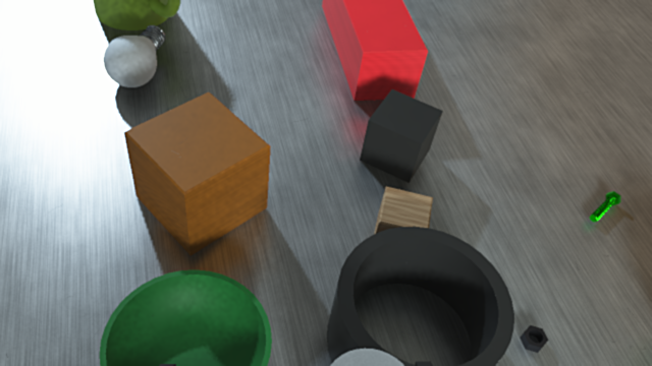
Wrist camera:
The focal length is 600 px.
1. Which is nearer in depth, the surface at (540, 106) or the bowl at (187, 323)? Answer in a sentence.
Weighing the surface at (540, 106) against the bowl at (187, 323) for camera distance, the nearer is the bowl at (187, 323).
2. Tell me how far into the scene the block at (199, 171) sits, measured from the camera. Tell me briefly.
The camera depth at the block at (199, 171) is 33.4 centimeters.
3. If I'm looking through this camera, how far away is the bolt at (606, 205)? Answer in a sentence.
Along the camera's viewing axis, the bolt at (606, 205) is 42.4 centimeters out.
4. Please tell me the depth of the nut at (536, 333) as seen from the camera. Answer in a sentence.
In camera coordinates, the nut at (536, 333) has a depth of 35.6 centimeters.
